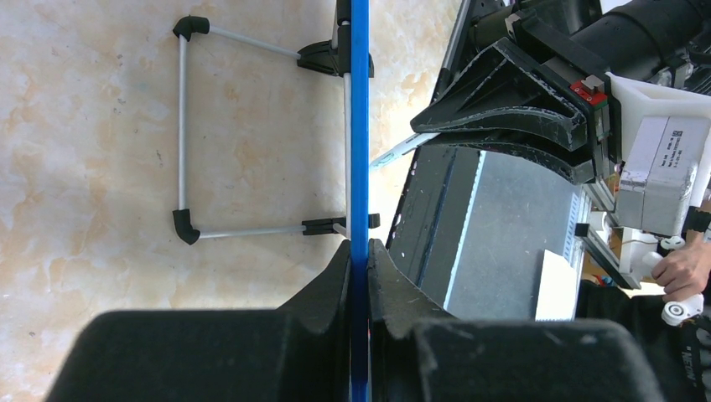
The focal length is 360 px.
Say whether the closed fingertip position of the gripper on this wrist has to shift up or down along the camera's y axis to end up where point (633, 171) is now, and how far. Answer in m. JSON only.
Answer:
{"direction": "up", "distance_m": 0.033}

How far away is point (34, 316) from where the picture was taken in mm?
201

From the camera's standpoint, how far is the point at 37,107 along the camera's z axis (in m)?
0.20

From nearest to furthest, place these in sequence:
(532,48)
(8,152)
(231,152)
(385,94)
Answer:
1. (8,152)
2. (532,48)
3. (231,152)
4. (385,94)

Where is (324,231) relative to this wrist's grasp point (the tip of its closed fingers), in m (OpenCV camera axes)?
(-0.033, 0.008, 0.176)

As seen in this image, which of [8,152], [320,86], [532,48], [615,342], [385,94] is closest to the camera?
[615,342]

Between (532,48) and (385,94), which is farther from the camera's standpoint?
(385,94)

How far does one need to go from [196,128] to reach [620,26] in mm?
277

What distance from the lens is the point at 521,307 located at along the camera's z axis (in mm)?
594

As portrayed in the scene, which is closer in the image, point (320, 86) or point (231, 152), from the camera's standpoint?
point (231, 152)

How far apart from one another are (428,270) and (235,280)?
23.2 centimetres

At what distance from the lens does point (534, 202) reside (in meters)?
0.63

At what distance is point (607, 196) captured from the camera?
825mm

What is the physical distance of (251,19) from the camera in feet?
0.94

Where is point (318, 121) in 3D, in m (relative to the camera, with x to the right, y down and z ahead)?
(-0.040, -0.073, 0.330)

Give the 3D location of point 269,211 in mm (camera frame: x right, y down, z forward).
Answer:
(-76, 9, 298)

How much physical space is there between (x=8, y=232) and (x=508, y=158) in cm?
56.8

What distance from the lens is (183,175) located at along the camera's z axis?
0.25 meters

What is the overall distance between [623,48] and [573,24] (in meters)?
0.23

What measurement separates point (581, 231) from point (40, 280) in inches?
33.70

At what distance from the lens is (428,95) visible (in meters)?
0.44

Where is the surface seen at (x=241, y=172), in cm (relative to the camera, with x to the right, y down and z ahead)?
(-9.4, -2.2, 28.2)

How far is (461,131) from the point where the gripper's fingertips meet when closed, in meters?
0.14

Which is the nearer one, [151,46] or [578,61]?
[578,61]

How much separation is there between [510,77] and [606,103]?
0.07 m

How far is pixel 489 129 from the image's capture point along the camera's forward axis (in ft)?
0.79

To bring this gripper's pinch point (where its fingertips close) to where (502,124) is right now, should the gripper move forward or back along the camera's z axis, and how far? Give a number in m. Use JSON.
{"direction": "forward", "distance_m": 0.082}
